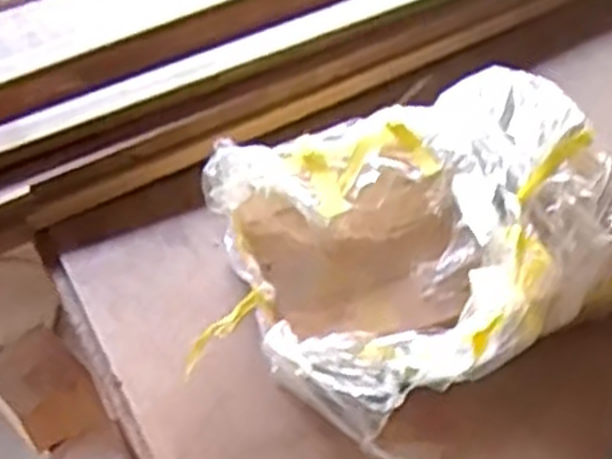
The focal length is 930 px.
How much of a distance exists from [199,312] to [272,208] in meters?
0.118

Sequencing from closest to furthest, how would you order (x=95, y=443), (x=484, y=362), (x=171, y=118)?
(x=484, y=362)
(x=95, y=443)
(x=171, y=118)

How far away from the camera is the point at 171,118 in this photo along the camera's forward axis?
101.4 cm

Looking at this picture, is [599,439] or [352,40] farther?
[352,40]

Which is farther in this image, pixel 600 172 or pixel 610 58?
pixel 610 58

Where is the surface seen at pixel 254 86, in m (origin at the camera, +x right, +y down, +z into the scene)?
(-0.057, -0.158, 1.036)

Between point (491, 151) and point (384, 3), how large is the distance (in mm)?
371

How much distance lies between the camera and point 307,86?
1043mm

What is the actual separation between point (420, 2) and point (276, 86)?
0.713 ft

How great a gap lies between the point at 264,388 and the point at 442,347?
0.179 meters

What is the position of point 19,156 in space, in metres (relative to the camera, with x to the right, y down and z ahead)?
(-0.297, -0.075, 0.992)

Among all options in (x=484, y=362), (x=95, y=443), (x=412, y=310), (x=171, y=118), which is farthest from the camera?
(x=171, y=118)

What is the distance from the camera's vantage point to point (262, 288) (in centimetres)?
80.2

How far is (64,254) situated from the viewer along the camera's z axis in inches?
37.80

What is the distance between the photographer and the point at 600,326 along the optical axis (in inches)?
31.79

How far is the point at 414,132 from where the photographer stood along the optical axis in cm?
84.9

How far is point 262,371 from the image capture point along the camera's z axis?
0.806 m

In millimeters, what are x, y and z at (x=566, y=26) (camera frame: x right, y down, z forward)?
(328, -257, 1156)

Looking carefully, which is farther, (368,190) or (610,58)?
(610,58)

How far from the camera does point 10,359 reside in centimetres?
98.8

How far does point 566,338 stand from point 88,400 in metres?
0.485

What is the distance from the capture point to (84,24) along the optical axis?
4.102 ft

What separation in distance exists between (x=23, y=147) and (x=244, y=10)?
1.025 feet
